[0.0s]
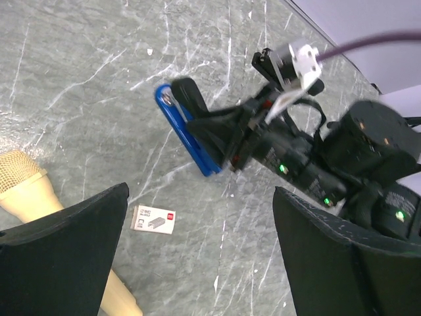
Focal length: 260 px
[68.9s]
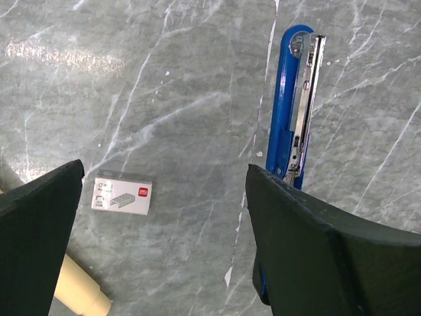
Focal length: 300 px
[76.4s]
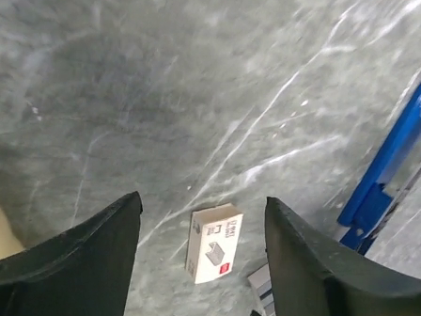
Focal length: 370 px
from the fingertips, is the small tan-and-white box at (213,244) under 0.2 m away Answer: yep
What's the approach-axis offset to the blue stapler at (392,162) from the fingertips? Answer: ~0.121 m
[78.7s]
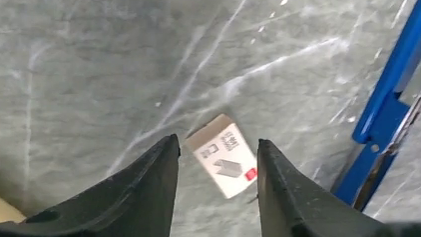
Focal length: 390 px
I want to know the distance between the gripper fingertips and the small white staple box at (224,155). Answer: ~0.099 m
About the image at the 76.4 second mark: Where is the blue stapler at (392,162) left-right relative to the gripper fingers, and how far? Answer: 0.157 m right
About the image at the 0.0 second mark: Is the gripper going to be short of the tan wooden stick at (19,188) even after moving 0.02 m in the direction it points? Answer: yep
